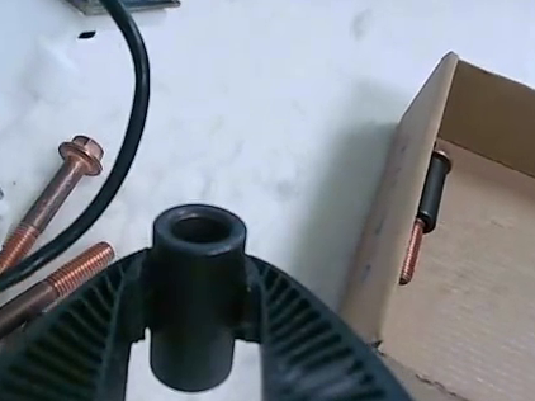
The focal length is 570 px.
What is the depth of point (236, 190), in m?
0.264
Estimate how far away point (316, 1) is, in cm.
35.0
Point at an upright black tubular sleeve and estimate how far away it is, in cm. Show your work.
Position in the image: (198, 301)
Edge pixels: (194, 204), (194, 391)
Apparent size = 391 - 204 = 187 px
Real size: about 4.2 cm
Depth = focal length * real size / apparent size = 570 * 4.2 / 187 = 12.8 cm
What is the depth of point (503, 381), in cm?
23.3
